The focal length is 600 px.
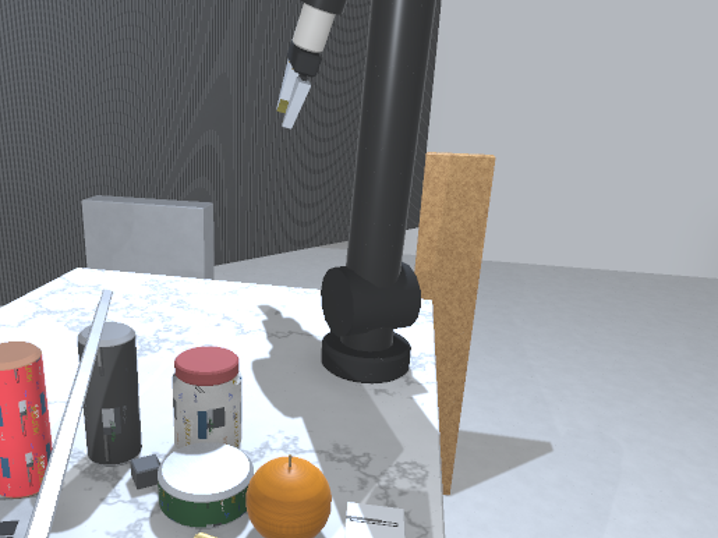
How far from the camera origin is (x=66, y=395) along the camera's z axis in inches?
26.55

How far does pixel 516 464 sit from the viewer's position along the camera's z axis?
2216mm

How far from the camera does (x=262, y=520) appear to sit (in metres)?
0.46

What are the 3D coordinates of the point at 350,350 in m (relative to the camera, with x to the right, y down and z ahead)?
(-0.013, 0.106, 0.779)

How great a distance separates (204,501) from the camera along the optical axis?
1.562 ft

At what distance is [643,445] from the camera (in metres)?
2.43

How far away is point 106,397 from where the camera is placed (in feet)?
1.74

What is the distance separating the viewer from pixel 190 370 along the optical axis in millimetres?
553

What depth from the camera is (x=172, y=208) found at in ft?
7.12

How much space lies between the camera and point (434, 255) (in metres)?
1.78

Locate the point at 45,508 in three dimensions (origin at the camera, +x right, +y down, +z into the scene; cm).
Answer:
(-12.0, 9.2, 21.4)

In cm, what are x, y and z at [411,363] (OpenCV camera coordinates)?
(6.9, 13.0, 84.1)

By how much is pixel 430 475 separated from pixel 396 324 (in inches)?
9.08

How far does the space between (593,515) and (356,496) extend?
1.71 meters
